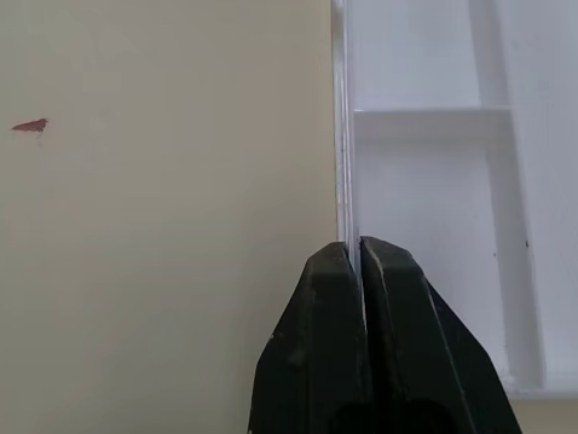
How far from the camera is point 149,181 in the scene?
0.365ft

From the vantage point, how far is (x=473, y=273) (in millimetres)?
106

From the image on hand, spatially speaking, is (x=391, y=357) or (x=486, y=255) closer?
(x=391, y=357)

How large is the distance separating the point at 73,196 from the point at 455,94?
94 mm

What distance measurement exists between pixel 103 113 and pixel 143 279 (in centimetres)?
4.2

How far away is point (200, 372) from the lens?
0.335ft

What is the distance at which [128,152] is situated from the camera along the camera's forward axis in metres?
0.11

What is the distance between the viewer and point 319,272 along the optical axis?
0.08 metres

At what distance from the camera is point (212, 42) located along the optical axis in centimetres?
12.0

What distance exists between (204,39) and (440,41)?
60 millimetres

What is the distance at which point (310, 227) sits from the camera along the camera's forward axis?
0.11 meters

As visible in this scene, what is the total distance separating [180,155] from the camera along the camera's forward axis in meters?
0.11

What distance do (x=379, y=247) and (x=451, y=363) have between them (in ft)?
0.09

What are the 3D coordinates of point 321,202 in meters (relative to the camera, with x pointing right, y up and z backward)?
(0.008, 0.003, -0.111)

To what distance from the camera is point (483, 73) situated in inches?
4.60

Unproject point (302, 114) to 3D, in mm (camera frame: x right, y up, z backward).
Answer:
(3, 25, -115)

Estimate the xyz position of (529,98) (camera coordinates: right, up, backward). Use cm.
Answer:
(6.0, 3.0, -11.5)

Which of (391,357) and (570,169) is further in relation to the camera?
(570,169)

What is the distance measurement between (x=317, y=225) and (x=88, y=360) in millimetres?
57

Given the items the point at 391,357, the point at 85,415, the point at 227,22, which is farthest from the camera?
the point at 227,22

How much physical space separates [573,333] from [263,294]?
70mm

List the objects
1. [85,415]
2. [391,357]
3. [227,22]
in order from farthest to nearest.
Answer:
[227,22] > [85,415] > [391,357]
